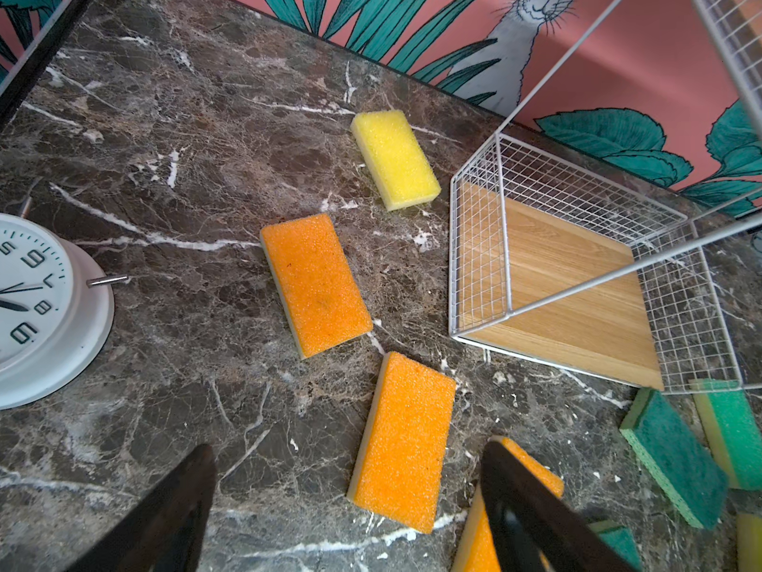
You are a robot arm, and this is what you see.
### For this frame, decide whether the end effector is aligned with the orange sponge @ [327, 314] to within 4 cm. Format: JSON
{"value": false}

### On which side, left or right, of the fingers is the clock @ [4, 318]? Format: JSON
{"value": "left"}

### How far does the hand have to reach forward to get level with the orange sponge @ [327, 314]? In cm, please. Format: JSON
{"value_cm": 17.6}

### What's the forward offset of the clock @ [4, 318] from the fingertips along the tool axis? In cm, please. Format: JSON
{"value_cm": 9.9}

